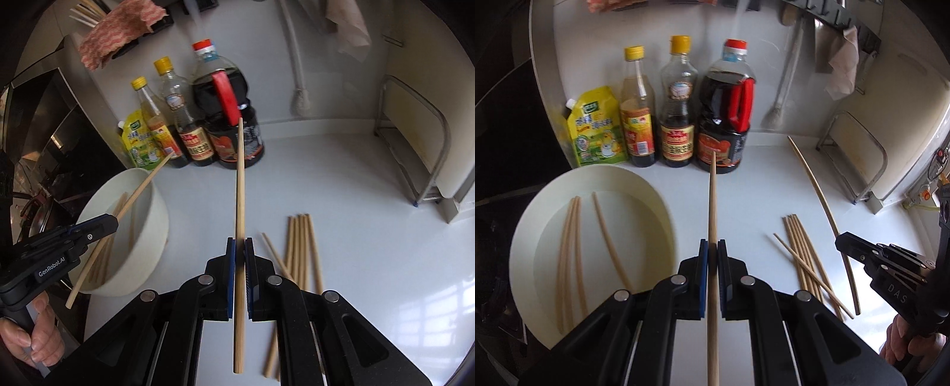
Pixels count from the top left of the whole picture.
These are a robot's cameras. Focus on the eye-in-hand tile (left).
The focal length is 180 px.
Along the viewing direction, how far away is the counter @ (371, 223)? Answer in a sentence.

The camera is 22.7 centimeters from the counter @ (371, 223).

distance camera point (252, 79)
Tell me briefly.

Approximately 30.9 centimeters.

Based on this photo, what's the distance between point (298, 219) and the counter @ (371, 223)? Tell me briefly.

Around 12.3 centimeters, point to point.

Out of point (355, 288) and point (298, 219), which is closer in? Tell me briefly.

Looks like point (355, 288).

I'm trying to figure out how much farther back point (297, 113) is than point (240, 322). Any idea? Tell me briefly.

Around 25.6 centimeters deeper.

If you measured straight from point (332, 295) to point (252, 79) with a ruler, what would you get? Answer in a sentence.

My estimate is 37.9 centimeters.

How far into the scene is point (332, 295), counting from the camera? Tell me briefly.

Estimated at 6.2 centimeters.

